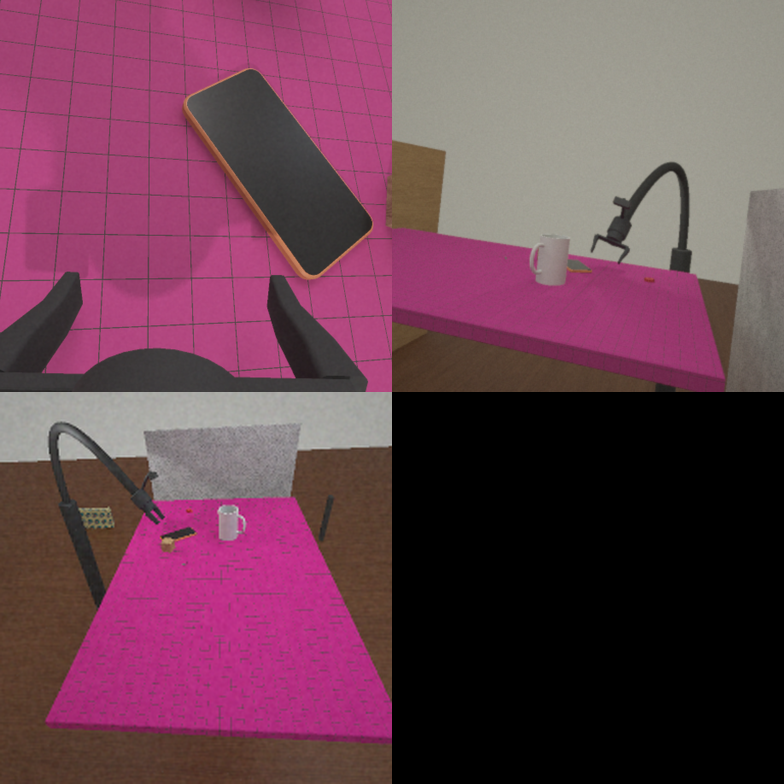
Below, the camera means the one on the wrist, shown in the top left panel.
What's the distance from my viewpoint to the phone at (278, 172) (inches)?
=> The depth is 8.9 inches.
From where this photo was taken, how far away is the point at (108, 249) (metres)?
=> Around 0.191 metres.
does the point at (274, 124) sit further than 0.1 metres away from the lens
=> yes
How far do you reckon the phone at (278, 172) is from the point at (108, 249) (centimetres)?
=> roughly 11.8 centimetres
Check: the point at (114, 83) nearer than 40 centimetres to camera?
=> yes
